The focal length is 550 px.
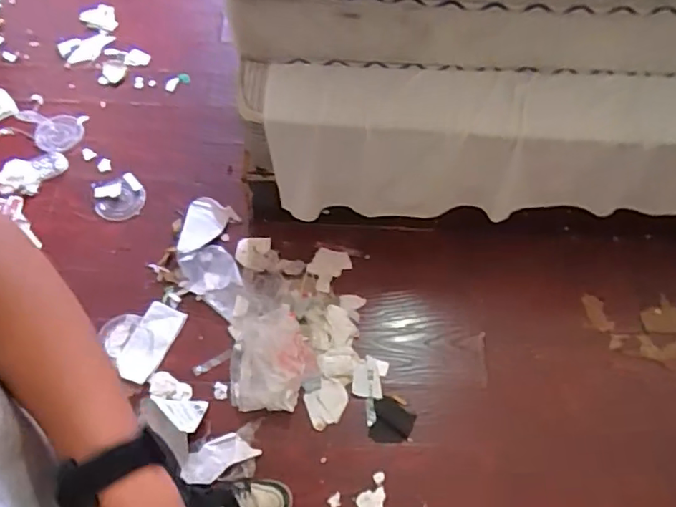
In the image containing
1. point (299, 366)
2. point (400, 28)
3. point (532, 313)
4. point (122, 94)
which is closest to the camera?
point (400, 28)

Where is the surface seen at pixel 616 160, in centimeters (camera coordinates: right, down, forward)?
(65.5, -21.8, 130.1)

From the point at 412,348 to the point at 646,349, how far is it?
2.019 feet

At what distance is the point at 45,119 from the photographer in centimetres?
167.4

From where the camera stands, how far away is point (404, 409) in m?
1.34

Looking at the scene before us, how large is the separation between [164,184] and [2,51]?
732 mm

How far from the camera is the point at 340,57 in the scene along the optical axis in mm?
1262

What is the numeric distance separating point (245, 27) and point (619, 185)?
96.6 cm

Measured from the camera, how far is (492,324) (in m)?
1.45

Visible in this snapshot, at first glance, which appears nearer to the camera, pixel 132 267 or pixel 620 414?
pixel 620 414

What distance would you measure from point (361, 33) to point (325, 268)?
604 mm

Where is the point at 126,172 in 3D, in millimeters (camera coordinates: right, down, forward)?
(-613, -235, 1600)

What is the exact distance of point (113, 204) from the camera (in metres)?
1.57

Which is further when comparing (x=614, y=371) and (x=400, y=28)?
(x=614, y=371)

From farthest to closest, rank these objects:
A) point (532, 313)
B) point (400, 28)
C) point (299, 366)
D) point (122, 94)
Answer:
point (122, 94), point (532, 313), point (299, 366), point (400, 28)

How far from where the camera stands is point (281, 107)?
1.21m

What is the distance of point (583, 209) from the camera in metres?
1.44

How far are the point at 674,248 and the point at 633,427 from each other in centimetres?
51.5

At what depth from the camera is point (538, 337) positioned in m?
1.43

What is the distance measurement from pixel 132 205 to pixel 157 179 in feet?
0.36

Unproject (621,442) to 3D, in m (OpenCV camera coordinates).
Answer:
(0.675, 0.451, 1.317)

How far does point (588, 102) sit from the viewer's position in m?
1.28
